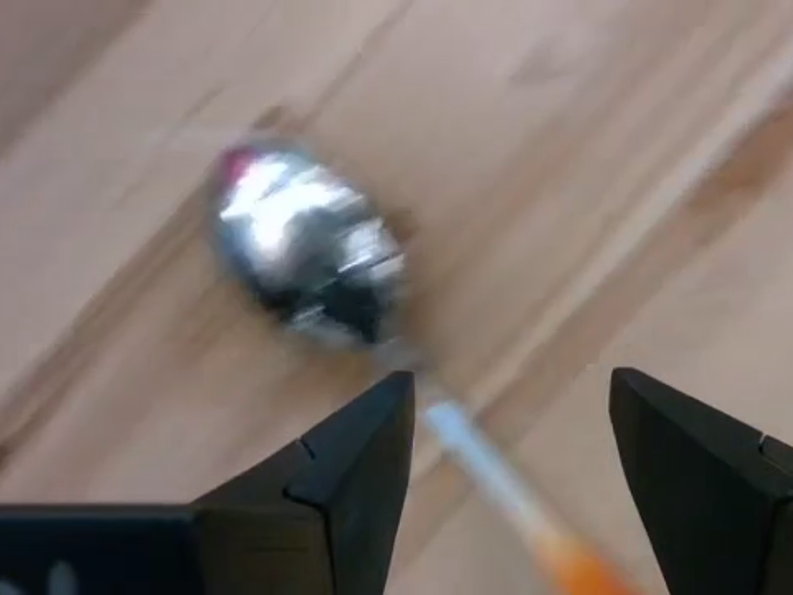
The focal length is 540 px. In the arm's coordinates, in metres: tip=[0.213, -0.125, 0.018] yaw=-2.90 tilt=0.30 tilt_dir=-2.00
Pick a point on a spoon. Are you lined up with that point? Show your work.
Spoon: pixel (308, 245)
Going straight down, the gripper lands at: (493, 366)
Gap right in the picture ≈ -0.043 m
Gap up in the picture ≈ 0.031 m
Picture right, in the arm's axes = (cos(yaw), sin(yaw)) = (cos(-2.90), sin(-2.90)) = (-0.971, -0.239)
Picture up, in the arm's axes = (-sin(yaw), cos(yaw)) = (0.239, -0.971)
Move = gap right · picture right + gap up · picture up = -0.043 · (-0.971, -0.239) + 0.031 · (0.239, -0.971) = (0.049, -0.020) m
Target = tip + move = (0.213, -0.125) + (0.049, -0.020) = (0.262, -0.145) m
Distance to move = √(0.049² + (-0.020)²) = 0.053 m
Lined up (within 0.02 m)? 0.053 ≥ 0.02, so no
